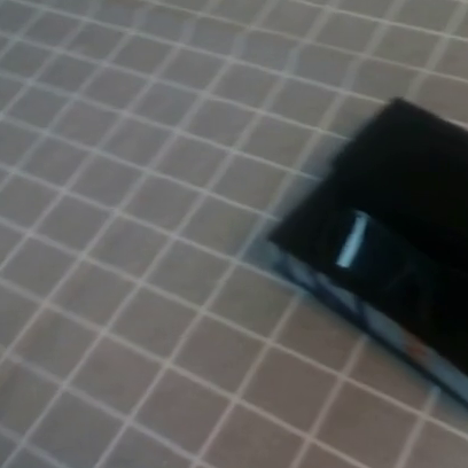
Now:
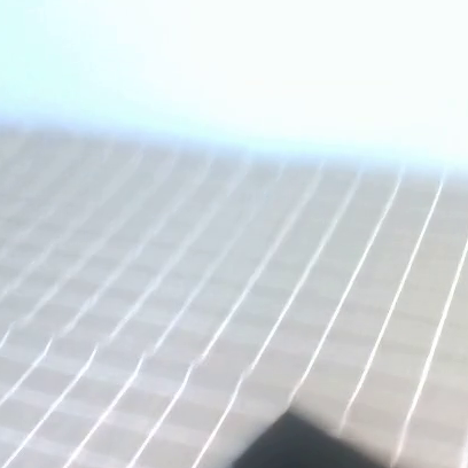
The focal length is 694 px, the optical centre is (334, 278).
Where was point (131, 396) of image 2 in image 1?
[235, 73]
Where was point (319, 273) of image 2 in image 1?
out of view
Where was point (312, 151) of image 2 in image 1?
out of view
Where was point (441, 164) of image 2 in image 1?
out of view
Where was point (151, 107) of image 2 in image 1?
out of view
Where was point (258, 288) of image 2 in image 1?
out of view
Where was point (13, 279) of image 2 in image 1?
out of view
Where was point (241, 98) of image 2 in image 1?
out of view
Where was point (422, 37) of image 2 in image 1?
out of view
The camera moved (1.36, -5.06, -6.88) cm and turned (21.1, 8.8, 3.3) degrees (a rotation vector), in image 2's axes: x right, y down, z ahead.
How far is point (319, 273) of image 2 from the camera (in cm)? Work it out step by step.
Same point in image 1: out of view, so can't triangulate
Depth ≈ 68.7 cm
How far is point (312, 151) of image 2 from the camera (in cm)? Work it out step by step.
Same point in image 1: out of view, so can't triangulate
Depth ≈ 83.0 cm
